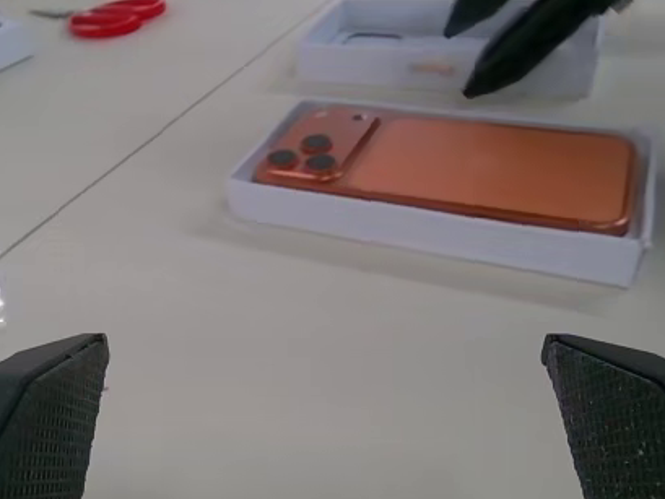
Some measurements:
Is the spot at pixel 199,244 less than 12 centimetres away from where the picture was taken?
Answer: no
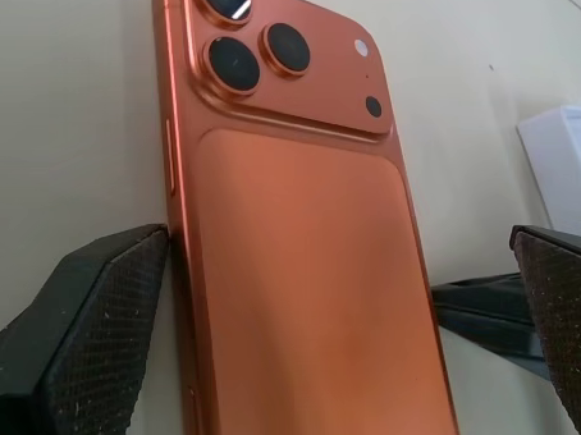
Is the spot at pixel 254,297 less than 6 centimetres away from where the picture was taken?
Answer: no
